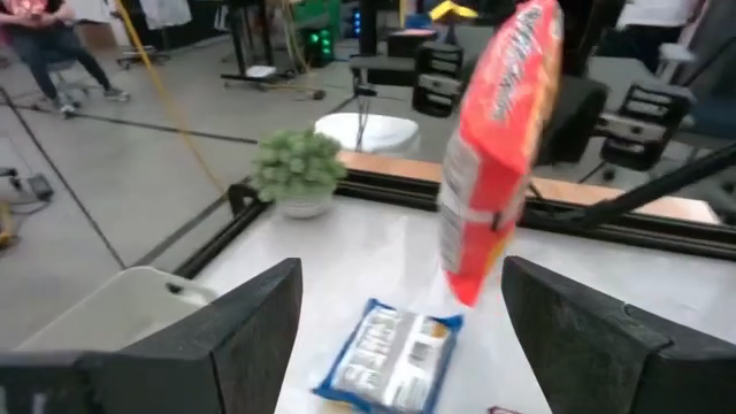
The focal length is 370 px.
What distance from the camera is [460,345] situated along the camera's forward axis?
40.6 centimetres

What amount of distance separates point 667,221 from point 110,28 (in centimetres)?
600.8

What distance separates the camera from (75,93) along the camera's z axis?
3.687 metres

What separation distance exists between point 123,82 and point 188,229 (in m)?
3.433

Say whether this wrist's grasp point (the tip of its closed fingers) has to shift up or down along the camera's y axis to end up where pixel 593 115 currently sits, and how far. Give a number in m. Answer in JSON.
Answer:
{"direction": "up", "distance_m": 0.079}

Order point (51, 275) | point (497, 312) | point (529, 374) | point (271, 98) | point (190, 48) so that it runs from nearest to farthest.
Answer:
point (529, 374)
point (497, 312)
point (51, 275)
point (271, 98)
point (190, 48)

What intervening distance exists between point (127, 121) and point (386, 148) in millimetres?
3123

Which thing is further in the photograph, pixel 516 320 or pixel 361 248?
pixel 361 248

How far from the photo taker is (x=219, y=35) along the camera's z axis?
535.3 centimetres

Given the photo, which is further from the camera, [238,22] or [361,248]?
[238,22]

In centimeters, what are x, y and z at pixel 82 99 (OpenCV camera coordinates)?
(-290.1, -111.7, 370.2)

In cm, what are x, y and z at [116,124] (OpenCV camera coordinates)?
(-228.3, -77.1, 331.4)

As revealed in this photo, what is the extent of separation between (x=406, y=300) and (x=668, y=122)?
319 mm

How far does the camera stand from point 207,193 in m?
2.301

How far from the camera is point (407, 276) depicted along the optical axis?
1.630ft

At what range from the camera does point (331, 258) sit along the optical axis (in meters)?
0.531

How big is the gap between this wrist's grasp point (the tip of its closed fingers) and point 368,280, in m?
0.392

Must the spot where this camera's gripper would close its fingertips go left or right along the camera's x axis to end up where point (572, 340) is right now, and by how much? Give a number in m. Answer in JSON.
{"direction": "right", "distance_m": 0.030}

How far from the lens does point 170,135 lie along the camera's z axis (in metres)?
3.087

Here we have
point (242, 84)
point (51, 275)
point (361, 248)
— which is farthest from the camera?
point (242, 84)

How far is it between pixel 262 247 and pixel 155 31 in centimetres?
548.6

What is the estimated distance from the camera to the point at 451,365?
387mm

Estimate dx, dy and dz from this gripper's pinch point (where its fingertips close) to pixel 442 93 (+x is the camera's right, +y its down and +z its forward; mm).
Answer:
(47, -113, 189)

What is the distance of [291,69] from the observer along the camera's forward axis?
14.163 feet

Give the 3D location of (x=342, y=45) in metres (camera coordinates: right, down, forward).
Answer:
(-0.388, -2.225, 5.004)

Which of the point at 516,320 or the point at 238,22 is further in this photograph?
the point at 238,22

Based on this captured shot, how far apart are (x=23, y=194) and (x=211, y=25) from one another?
382.8 centimetres
